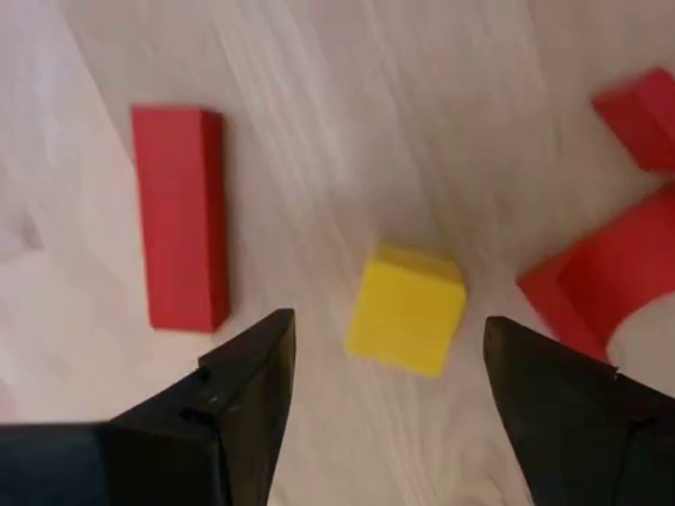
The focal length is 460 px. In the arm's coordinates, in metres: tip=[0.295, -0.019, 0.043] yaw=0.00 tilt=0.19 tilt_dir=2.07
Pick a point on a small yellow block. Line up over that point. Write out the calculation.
Small yellow block: at (407, 309)
Spot straight below the gripper: (403, 310)
Offset right in the image ≈ 0.001 m
Offset up in the image ≈ 0.000 m
Image right, in the arm's axes = (cos(yaw), sin(yaw)) = (cos(0.00), sin(0.00)) = (1.000, 0.000)
Image up, in the arm's axes = (-sin(yaw), cos(yaw)) = (0.000, 1.000)
Move = offset right * image right + offset up * image up = 0.001 * (1.000, 0.000) + 0.000 * (0.000, 1.000) = (0.001, 0.000) m
Goal = tip + move = (0.295, -0.019) + (0.001, 0.000) = (0.296, -0.019) m
Distance to move = sqrt(0.001^2 + 0.000^2) = 0.001 m
Lined up before moving (within 0.02 m)? 0.001 < 0.02, so yes
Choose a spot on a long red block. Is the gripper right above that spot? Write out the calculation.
Long red block: at (180, 218)
Spot straight below the gripper: (403, 310)
Offset right in the image ≈ -0.073 m
Offset up in the image ≈ 0.025 m
Image right, in the arm's axes = (cos(yaw), sin(yaw)) = (cos(0.00), sin(0.00)) = (1.000, 0.000)
Image up, in the arm's axes = (-sin(yaw), cos(yaw)) = (0.000, 1.000)
Move = offset right * image right + offset up * image up = -0.073 * (1.000, 0.000) + 0.025 * (0.000, 1.000) = (-0.073, 0.025) m
Goal = tip + move = (0.295, -0.019) + (-0.073, 0.025) = (0.222, 0.006) m
Distance to move = sqrt((-0.073)^2 + 0.025^2) = 0.077 m
Lined up (within 0.02 m)? 0.077 >= 0.02, so no
